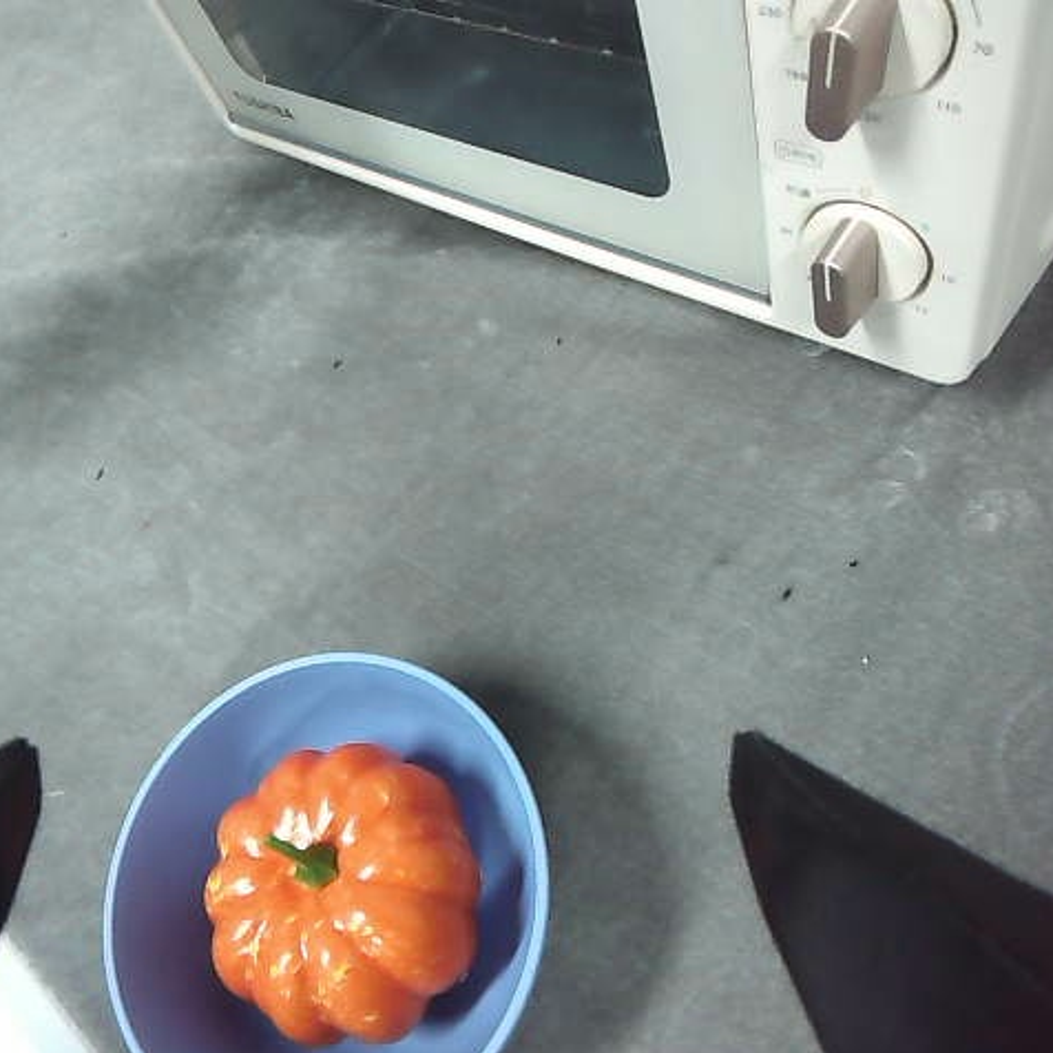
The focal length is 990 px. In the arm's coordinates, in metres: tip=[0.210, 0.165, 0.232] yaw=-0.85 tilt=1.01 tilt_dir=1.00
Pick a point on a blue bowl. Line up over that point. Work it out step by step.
Blue bowl: pixel (503, 943)
Going straight down, the gripper lands at: (667, 1007)
Gap right in the picture ≈ -0.043 m
Gap up in the picture ≈ 0.018 m
Picture right, in the arm's axes = (cos(yaw), sin(yaw)) = (cos(-0.85), sin(-0.85)) = (0.660, -0.751)
Picture up, in the arm's axes = (-sin(yaw), cos(yaw)) = (0.751, 0.660)
Move = gap right * picture right + gap up * picture up = -0.043 * (0.660, -0.751) + 0.018 * (0.751, 0.660) = (-0.015, 0.044) m
Goal = tip + move = (0.210, 0.165) + (-0.015, 0.044) = (0.195, 0.209) m
Distance to move = sqrt((-0.015)^2 + 0.044^2) = 0.046 m
Already lined up (within 0.02 m)? 0.046 >= 0.02, so no
